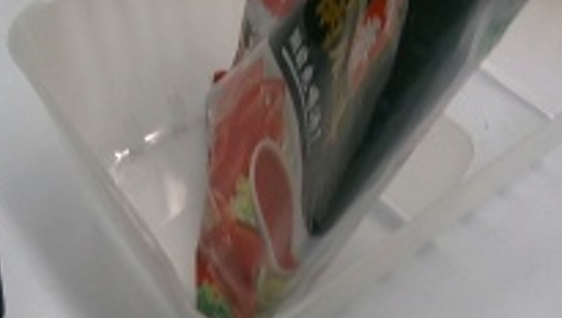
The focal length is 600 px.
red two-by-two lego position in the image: not in view
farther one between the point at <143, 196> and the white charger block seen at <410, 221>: not found
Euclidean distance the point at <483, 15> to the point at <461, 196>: 14.7 cm
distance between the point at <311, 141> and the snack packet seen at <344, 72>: 2.7 cm
